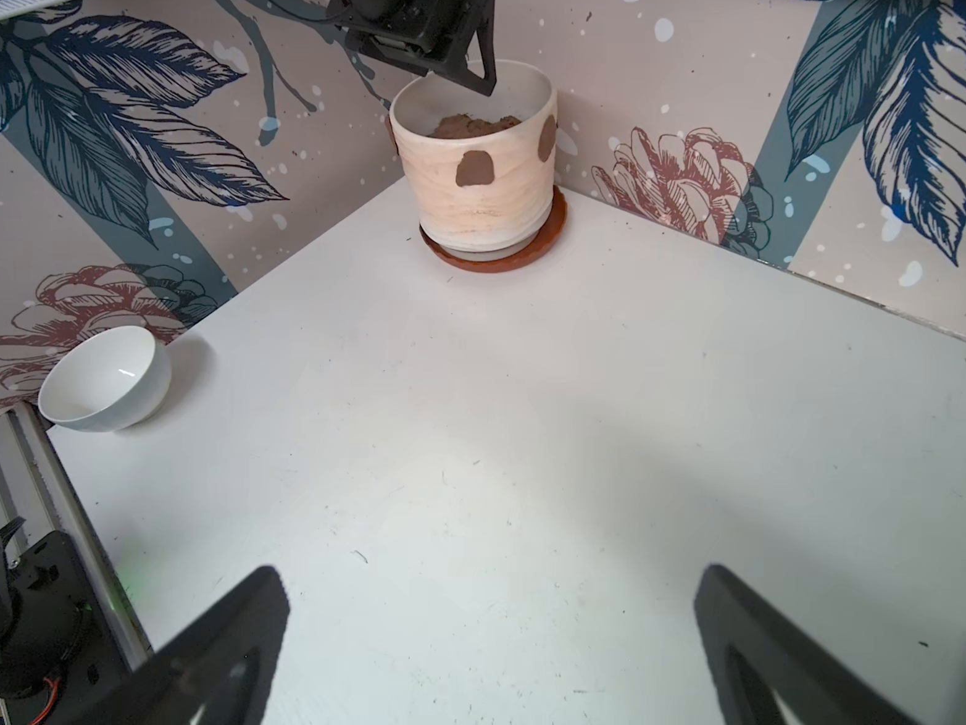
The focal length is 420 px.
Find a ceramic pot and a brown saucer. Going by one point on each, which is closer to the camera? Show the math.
Ceramic pot: at (481, 183), depth ≈ 47.3 cm
Brown saucer: at (546, 234), depth ≈ 57.7 cm
Comparison: 47.3 < 57.7
Answer: ceramic pot
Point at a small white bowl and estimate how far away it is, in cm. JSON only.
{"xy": [106, 386], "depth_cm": 48.2}
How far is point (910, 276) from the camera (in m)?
0.482
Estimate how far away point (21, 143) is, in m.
0.433
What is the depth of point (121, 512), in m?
0.425
